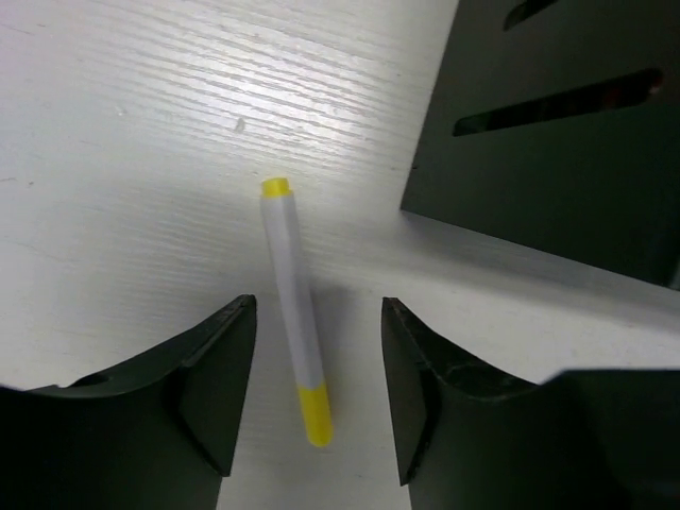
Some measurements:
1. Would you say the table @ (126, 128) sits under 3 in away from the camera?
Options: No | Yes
No
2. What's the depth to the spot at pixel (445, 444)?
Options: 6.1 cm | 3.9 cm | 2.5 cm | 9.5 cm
6.1 cm
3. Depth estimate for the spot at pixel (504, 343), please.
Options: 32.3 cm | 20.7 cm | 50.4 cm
20.7 cm
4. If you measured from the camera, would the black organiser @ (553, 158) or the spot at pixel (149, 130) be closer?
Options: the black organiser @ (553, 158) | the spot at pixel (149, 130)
the black organiser @ (553, 158)
